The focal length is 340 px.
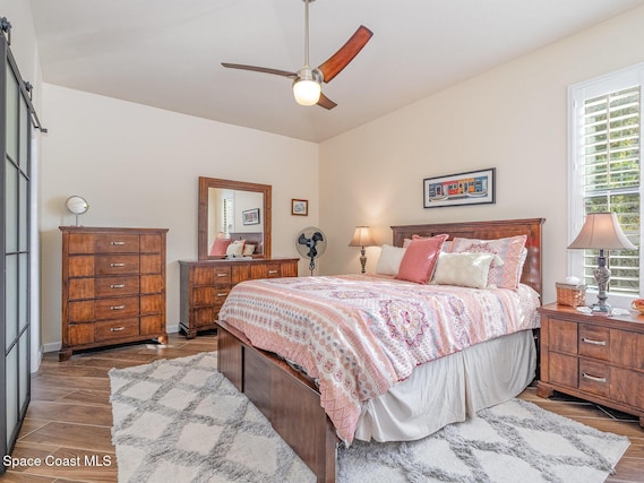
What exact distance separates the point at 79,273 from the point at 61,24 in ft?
7.15

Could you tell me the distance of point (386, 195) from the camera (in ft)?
14.9

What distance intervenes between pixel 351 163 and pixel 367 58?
1820 mm

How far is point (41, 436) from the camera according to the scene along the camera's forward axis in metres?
2.01

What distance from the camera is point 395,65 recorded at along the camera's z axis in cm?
347

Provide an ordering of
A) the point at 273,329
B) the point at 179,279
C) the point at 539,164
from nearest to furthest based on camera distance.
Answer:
the point at 273,329
the point at 539,164
the point at 179,279

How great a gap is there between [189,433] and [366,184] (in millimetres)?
3707

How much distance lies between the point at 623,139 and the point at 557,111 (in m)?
0.55

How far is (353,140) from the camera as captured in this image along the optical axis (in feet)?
16.6

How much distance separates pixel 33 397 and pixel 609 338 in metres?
4.01

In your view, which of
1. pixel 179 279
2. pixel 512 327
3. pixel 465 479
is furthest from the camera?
pixel 179 279

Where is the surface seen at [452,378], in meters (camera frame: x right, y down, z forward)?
(0.81, 0.86, 2.15)

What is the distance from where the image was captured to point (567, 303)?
2.60m

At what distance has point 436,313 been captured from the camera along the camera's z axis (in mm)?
2116

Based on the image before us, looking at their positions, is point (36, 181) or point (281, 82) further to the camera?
point (281, 82)

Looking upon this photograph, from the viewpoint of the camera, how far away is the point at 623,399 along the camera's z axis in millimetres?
2171

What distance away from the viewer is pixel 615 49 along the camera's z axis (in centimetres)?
263

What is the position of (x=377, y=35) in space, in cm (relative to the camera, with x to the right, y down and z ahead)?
(50, -185, 308)

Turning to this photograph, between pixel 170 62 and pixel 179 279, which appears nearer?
pixel 170 62

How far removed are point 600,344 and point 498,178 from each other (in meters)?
1.69

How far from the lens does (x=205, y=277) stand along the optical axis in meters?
4.18

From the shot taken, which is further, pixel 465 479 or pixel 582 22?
pixel 582 22

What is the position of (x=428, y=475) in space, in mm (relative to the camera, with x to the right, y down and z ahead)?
(514, 1132, 1663)
